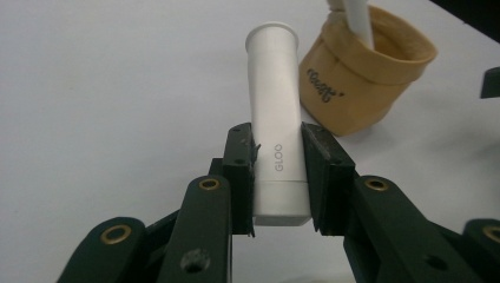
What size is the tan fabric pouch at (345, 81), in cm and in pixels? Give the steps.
Actual size ~ 9.9 cm
Endpoints: (316, 118), (396, 18)
Size in pixels = sqrt((396 - 316)**2 + (118 - 18)**2) = 128 px
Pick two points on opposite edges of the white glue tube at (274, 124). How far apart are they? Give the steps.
Actual size ~ 1.7 cm
Endpoints: (253, 125), (301, 123)
Size in pixels = sqrt((301 - 253)**2 + (125 - 123)**2) = 48 px
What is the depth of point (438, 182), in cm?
20.5
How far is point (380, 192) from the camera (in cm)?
6.2
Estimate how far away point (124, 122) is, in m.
0.185
